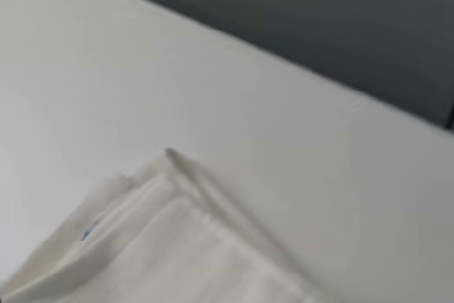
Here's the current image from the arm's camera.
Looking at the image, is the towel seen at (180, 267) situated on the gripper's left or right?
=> Left.
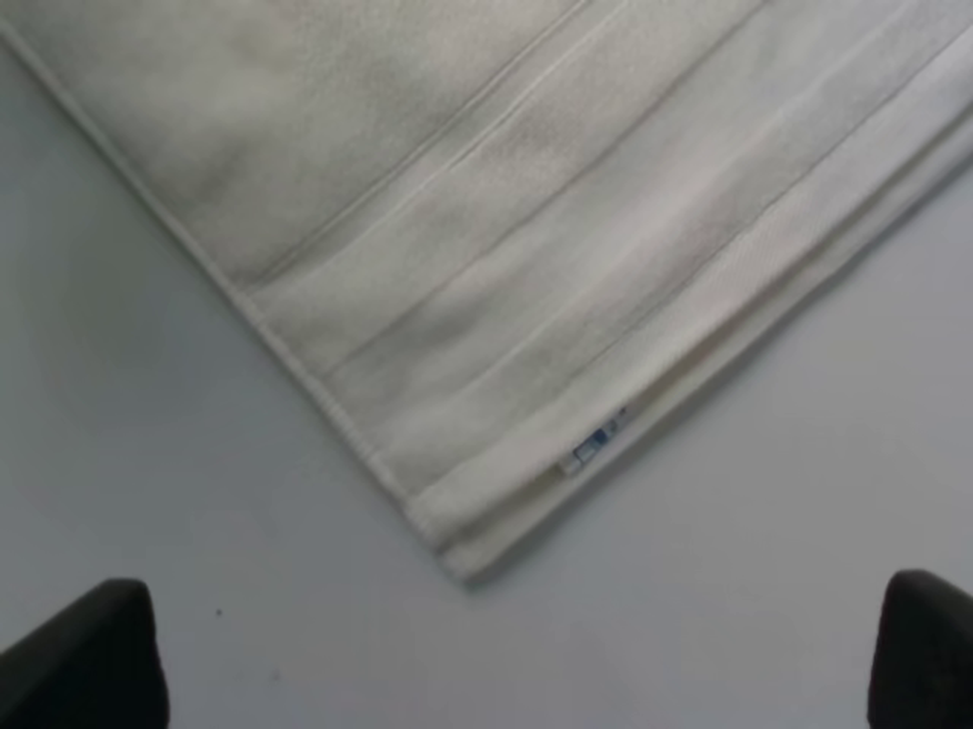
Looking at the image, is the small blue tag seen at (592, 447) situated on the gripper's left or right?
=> Right.
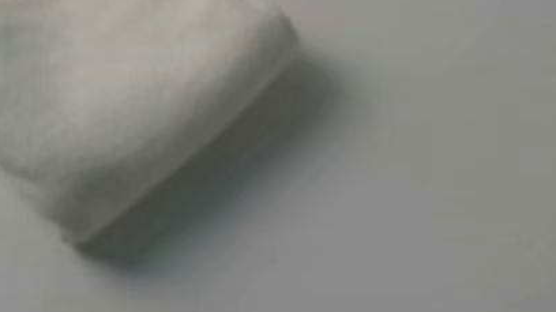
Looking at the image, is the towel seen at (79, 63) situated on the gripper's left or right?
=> Left.
